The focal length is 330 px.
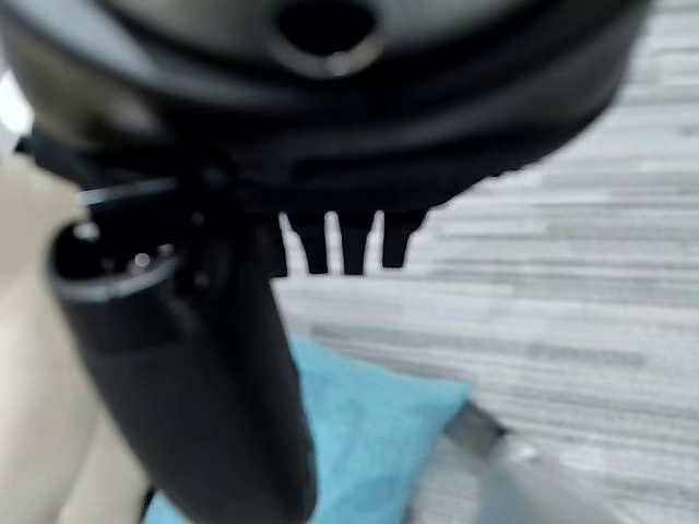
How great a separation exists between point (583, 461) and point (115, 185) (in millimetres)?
614

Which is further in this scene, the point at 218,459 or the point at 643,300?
the point at 643,300

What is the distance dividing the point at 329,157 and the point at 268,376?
0.042 meters

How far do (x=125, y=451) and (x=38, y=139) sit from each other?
49.8 cm

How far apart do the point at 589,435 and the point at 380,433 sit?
302mm

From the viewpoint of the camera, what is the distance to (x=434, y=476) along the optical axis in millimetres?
496

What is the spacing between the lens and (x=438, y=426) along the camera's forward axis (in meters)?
0.427

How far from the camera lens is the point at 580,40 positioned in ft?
0.140

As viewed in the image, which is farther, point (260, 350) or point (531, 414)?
point (531, 414)

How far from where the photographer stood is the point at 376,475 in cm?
42.3

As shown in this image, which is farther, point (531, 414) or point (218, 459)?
point (531, 414)

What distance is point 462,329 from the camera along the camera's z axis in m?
0.573

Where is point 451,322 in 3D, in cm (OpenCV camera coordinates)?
(18.3, 8.7, 58.4)

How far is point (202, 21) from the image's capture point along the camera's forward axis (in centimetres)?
3.8

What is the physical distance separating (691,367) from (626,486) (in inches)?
7.48

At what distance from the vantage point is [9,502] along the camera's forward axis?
31.8 centimetres

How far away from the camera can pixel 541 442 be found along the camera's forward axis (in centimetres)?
48.1

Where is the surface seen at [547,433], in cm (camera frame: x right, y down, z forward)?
(29.2, 23.5, 48.3)

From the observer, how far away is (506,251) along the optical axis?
1.956ft

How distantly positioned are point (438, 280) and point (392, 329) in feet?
0.413

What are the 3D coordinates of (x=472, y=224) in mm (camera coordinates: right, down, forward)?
(238, -95, 631)
